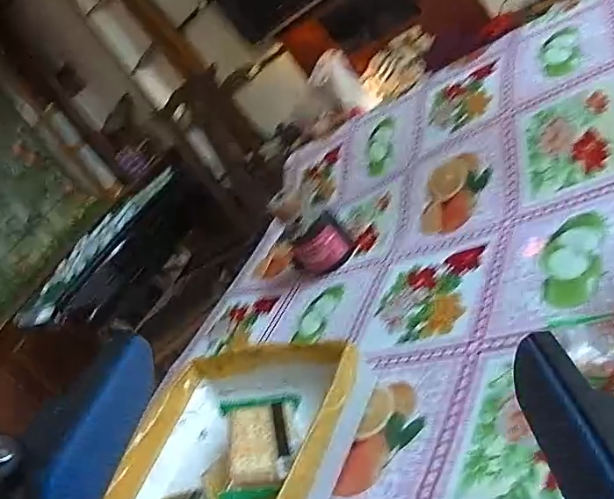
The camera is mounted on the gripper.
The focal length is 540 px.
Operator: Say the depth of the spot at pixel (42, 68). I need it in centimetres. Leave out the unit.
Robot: 337.4
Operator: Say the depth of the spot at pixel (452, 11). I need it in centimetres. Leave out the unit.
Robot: 232.7
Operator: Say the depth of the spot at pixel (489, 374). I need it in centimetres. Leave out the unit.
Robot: 30.5
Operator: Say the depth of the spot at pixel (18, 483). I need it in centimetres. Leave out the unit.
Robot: 7.1
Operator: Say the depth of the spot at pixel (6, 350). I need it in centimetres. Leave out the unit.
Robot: 271.6
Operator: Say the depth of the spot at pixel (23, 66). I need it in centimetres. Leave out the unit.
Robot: 325.7
